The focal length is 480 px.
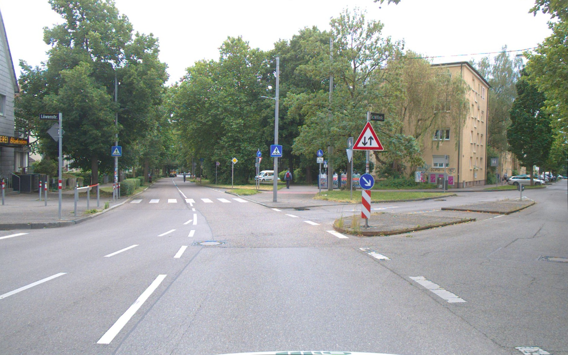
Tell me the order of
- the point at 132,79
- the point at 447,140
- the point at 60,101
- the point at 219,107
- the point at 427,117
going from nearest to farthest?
the point at 60,101 → the point at 132,79 → the point at 427,117 → the point at 447,140 → the point at 219,107

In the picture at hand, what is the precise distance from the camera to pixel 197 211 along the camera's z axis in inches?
812

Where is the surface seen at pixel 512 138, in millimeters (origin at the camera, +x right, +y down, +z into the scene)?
(27439, -4248, 58654)

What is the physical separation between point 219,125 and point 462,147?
29.9 metres

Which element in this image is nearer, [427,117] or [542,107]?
[542,107]

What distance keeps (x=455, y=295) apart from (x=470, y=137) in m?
52.9

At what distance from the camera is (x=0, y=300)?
231 inches

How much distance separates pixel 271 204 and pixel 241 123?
36.7 m

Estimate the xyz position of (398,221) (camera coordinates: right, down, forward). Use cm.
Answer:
(343, 138, 1489)

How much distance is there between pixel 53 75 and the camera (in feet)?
91.3

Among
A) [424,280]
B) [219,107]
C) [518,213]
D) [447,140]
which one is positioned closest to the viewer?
[424,280]

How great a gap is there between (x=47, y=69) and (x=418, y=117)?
3815 cm

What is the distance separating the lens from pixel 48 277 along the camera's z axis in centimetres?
717

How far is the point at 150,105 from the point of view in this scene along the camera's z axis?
3006cm

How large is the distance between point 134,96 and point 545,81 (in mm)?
23858

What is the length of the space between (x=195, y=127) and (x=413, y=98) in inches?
1099

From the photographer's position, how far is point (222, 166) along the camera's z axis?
61015mm

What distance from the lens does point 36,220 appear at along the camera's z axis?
1448 centimetres

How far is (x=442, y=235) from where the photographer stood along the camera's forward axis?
40.2 feet

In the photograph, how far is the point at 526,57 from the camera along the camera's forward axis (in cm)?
1933

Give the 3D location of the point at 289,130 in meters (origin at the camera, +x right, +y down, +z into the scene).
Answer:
(0.07, -5.12, 58.11)

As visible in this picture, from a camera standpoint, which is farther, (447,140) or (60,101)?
(447,140)
